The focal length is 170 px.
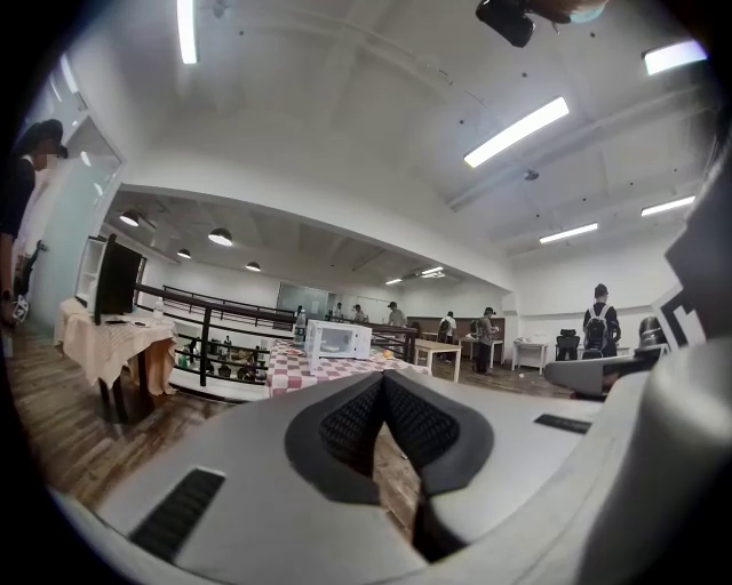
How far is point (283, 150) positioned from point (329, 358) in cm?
245.3

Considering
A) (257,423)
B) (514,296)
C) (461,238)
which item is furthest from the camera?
(514,296)

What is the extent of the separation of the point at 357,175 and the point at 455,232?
2.02 metres

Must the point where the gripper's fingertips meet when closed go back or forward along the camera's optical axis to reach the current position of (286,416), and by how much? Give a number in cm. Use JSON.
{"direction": "back", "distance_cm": 5.7}

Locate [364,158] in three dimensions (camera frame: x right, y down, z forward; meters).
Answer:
(-0.157, -1.894, 2.165)

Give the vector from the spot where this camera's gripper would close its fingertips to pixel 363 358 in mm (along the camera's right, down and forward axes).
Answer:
(-98, 485, 1142)

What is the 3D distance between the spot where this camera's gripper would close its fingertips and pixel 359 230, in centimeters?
219.8

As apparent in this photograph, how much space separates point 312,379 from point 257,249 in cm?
499.7

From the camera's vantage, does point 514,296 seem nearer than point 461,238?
No

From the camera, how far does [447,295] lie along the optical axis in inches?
210.36

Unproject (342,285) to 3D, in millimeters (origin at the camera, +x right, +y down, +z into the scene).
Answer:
(-991, -80, 5206)

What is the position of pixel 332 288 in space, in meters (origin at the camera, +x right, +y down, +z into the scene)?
(-1.308, 0.026, 5.181)

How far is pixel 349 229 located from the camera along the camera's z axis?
6.846 ft

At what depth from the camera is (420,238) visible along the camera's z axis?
259.0 centimetres

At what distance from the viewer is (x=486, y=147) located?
1.17m

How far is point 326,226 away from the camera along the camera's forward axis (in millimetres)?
2052

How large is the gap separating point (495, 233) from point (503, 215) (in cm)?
66.3

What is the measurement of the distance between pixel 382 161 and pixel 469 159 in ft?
4.58

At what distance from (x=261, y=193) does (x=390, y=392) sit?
7.618 ft

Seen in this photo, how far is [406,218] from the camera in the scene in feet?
8.18

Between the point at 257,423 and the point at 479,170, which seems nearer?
the point at 257,423

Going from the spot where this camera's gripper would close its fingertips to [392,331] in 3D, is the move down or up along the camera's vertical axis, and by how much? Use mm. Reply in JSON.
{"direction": "down", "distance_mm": 519}

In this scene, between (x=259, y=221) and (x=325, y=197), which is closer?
(x=325, y=197)

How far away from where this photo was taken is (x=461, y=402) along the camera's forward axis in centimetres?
6.2

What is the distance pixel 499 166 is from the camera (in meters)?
1.84

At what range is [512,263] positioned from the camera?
408.7cm

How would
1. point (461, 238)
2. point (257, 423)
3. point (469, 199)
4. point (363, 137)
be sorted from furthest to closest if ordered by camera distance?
point (461, 238), point (469, 199), point (363, 137), point (257, 423)
